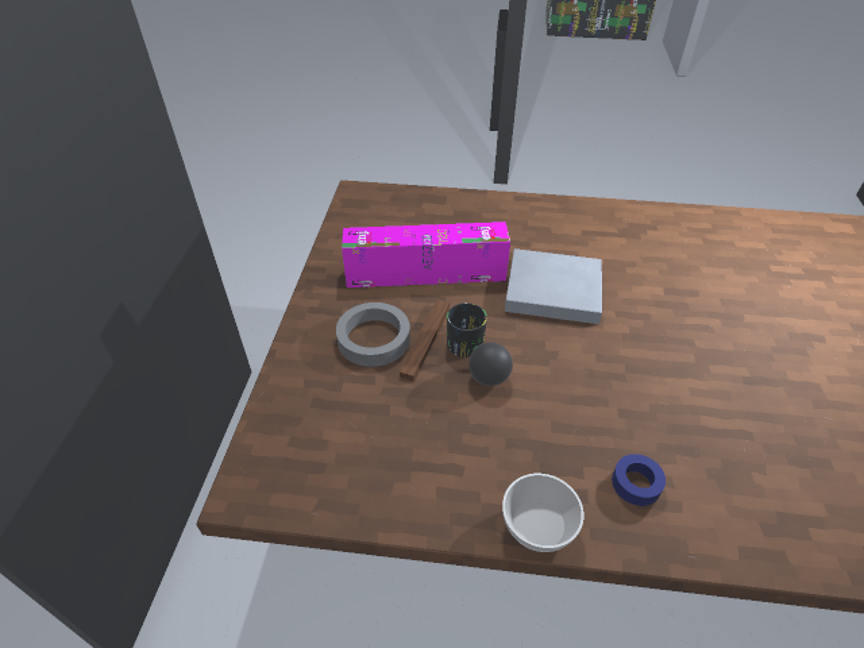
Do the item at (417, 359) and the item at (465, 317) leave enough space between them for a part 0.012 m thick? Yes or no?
yes
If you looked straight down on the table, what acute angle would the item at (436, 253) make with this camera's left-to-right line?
approx. 4 deg
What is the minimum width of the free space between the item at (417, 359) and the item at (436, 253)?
approx. 0.047 m
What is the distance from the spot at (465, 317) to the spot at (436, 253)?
approx. 0.114 m
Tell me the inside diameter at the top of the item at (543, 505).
approx. 0.079 m
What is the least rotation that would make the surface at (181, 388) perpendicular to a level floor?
approx. 0 deg
